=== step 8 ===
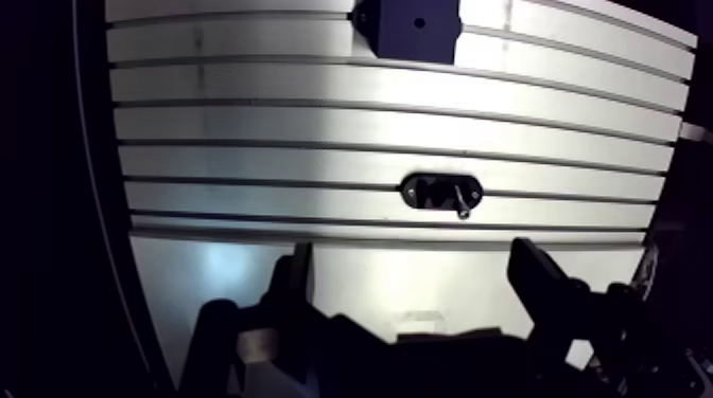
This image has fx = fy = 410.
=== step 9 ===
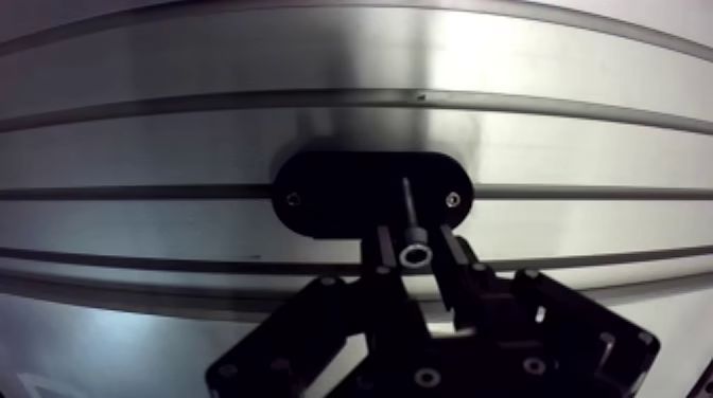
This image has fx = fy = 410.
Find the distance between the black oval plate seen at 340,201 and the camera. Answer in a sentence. Its depth is about 0.205m.
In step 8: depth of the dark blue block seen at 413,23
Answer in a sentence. That's 0.344m.
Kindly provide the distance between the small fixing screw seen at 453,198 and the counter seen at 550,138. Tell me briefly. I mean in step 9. roughly 0.066m
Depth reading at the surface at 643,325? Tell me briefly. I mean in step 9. Roughly 0.246m.
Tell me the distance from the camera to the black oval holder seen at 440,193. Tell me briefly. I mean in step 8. Approximately 0.483m.
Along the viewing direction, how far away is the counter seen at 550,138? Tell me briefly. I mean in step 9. Close to 0.200m.
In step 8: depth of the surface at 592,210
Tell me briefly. Roughly 0.513m.
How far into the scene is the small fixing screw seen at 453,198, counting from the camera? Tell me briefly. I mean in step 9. Somewhere near 0.206m.
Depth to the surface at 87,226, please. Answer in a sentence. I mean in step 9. The surface at 87,226 sits about 0.227m away.
